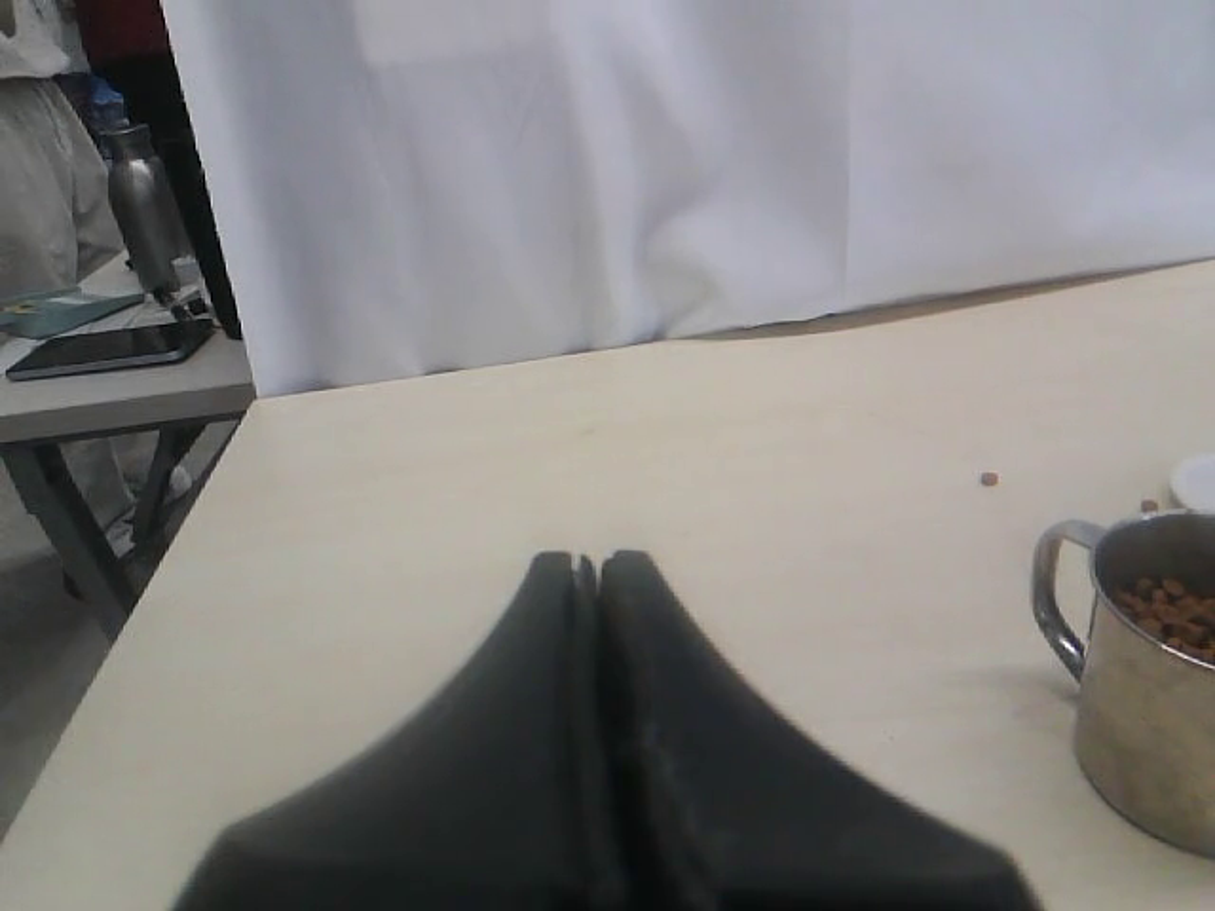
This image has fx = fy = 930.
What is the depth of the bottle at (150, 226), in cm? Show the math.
Actual size ≈ 16.5 cm
Edges: (117, 130), (173, 291)
Apparent size = √((173 − 117)² + (291 − 130)²) = 170 px
Distance from the camera = focal length × actual size ÷ apparent size = 930 × 16.5 ÷ 170 = 90.3 cm
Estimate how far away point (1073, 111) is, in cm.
62.6
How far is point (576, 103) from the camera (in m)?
0.595
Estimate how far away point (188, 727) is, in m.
0.403
